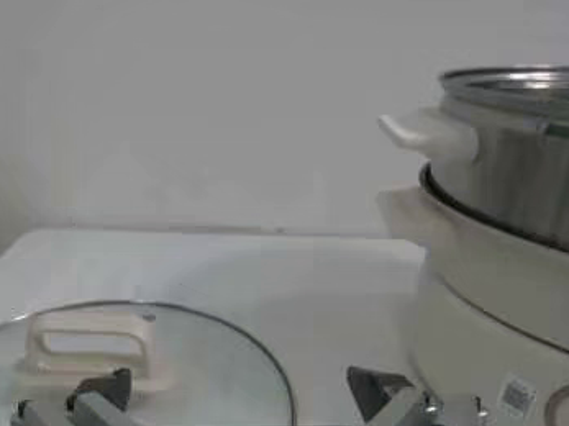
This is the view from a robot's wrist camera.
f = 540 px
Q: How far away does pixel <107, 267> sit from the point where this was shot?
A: 57.4 centimeters.
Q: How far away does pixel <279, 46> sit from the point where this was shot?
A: 62.8 centimeters.
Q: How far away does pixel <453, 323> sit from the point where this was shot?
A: 35.9 centimeters.
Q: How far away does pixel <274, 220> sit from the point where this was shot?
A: 69.2 centimeters.
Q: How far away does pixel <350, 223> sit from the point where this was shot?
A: 69.8 centimeters.
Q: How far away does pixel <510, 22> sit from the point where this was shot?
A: 63.4 centimeters.
